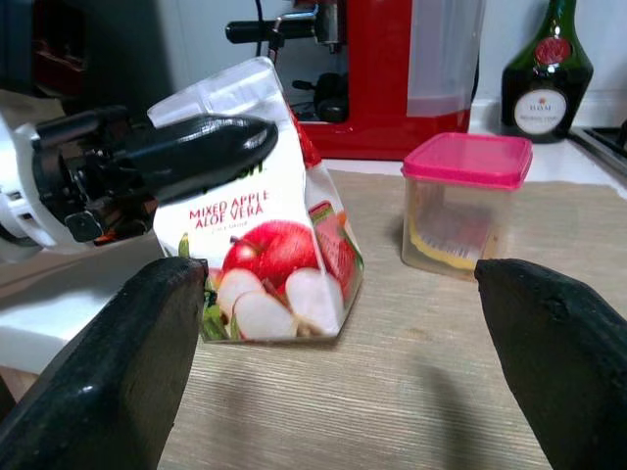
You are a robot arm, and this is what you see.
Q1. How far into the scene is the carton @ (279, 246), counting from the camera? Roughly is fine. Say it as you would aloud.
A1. Sixteen centimetres.

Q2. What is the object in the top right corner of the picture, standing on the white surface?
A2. It is a dark green glass bottle with a red seal and a white label.

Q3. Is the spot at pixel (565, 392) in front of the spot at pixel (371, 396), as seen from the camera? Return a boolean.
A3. True

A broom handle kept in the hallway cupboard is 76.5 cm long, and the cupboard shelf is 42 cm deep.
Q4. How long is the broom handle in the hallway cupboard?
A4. 76.5 cm

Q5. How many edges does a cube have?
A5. A cube has twelve edges.

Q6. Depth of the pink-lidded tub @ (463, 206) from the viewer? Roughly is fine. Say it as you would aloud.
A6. Twenty-two centimetres.

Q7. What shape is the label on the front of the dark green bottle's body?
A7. Round

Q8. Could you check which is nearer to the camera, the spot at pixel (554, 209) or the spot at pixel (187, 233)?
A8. The spot at pixel (187, 233).

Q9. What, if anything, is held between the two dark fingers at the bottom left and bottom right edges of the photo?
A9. Nothing

